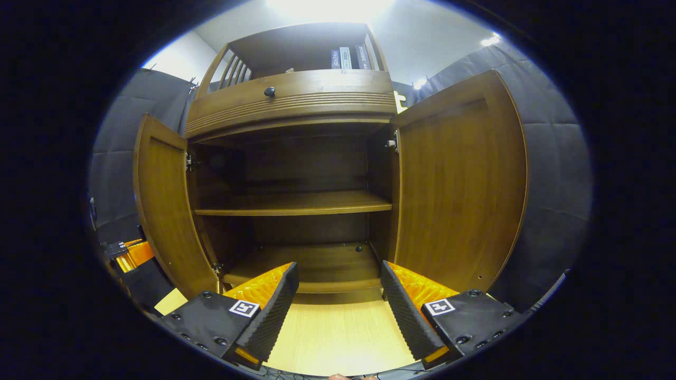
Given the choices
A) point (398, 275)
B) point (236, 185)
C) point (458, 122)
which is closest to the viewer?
point (398, 275)

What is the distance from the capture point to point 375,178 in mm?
540

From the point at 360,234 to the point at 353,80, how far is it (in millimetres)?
687

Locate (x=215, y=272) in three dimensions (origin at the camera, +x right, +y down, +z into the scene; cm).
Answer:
(-39.0, 27.8, 36.8)

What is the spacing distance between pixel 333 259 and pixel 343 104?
22.86 inches

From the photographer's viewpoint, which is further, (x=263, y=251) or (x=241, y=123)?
(x=263, y=251)

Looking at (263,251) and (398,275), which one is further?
(263,251)

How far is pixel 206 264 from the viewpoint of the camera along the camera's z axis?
0.346 metres

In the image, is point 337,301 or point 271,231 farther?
point 271,231

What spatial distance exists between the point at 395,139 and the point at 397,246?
0.888 feet

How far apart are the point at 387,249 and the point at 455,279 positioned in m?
0.272

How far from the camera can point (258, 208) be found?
396 mm

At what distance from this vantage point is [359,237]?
764mm

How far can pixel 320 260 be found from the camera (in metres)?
0.599

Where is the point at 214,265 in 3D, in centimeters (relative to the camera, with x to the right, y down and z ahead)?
(-39.1, 25.2, 37.5)

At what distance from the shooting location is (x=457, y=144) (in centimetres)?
16.1

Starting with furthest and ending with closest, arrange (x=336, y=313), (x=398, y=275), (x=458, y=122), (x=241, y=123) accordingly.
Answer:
(x=336, y=313)
(x=241, y=123)
(x=458, y=122)
(x=398, y=275)

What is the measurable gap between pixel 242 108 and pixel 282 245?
647mm

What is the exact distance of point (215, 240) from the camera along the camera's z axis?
420mm

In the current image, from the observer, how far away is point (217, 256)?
0.410 m

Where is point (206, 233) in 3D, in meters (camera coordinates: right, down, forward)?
(-0.399, 0.133, 0.381)

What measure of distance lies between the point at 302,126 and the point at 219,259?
52.8 centimetres

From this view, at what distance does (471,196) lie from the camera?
148 millimetres
